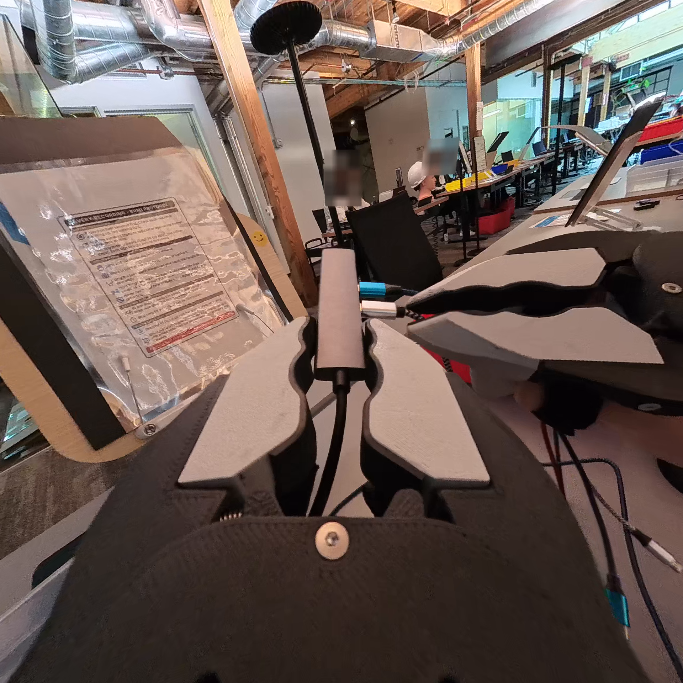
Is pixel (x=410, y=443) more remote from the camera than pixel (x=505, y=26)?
Nope.
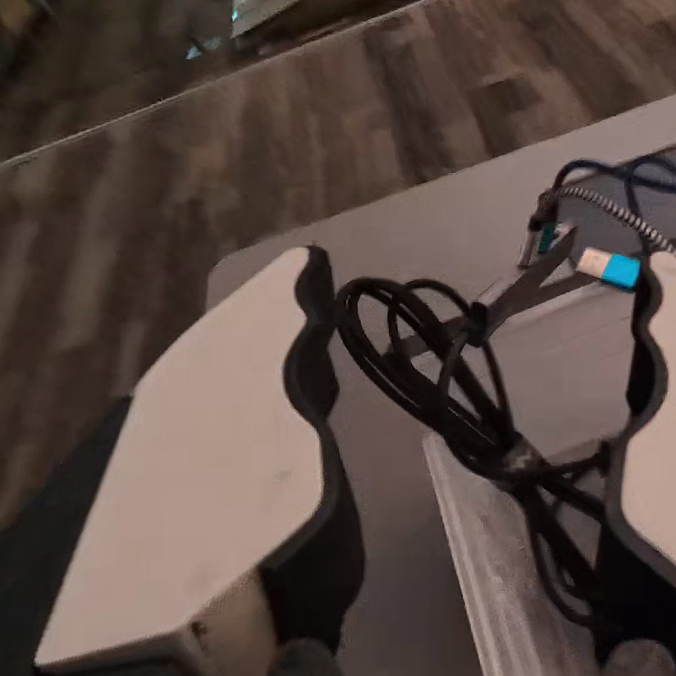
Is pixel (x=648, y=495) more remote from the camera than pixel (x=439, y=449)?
Nope.
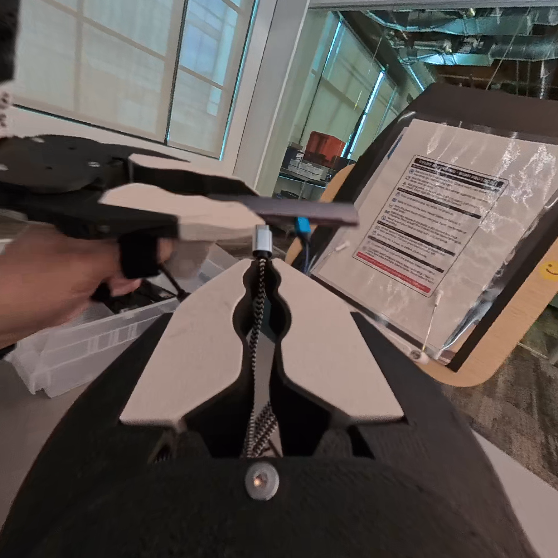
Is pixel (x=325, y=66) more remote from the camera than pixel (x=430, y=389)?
Yep.
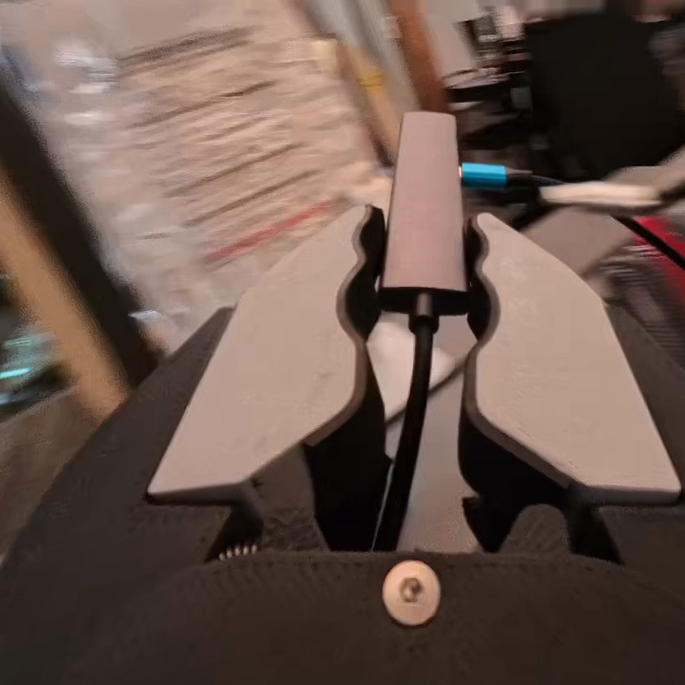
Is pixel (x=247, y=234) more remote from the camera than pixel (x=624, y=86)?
Nope.
